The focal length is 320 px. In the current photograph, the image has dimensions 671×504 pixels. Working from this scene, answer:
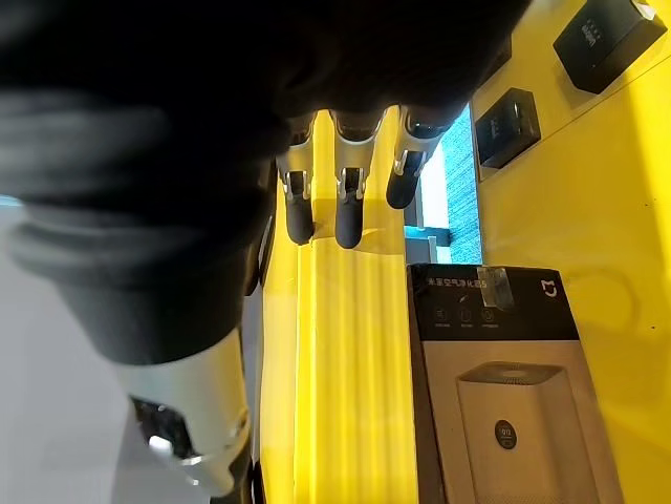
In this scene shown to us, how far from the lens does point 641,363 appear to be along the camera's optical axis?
365 millimetres

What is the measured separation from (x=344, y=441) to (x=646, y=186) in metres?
0.454

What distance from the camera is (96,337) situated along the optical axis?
0.215ft

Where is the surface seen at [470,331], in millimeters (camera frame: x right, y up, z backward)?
(198, -91, -438)

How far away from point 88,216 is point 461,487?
0.453 m

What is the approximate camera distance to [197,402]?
8.1cm

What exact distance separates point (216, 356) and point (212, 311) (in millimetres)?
15

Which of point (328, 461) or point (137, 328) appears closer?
point (137, 328)

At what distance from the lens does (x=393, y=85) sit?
0.198 ft

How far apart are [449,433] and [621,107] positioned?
456mm

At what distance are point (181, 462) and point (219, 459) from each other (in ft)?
0.034

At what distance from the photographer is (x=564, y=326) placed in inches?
17.96

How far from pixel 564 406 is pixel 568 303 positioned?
142 mm

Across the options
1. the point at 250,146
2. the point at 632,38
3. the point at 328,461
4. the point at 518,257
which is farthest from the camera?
the point at 518,257

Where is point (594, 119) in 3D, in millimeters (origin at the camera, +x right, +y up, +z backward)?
(359, 194, -421)

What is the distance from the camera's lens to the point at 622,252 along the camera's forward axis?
1.272 feet

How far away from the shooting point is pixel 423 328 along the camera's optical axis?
1.392ft

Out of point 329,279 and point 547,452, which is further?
point 547,452

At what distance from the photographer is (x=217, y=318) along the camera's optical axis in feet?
0.231

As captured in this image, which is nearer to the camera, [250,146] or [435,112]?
[250,146]

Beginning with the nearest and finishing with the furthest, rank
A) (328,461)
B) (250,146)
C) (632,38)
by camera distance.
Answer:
(250,146), (328,461), (632,38)

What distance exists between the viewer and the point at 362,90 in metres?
0.061

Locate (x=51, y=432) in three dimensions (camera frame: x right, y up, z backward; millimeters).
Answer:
(-595, -363, -685)
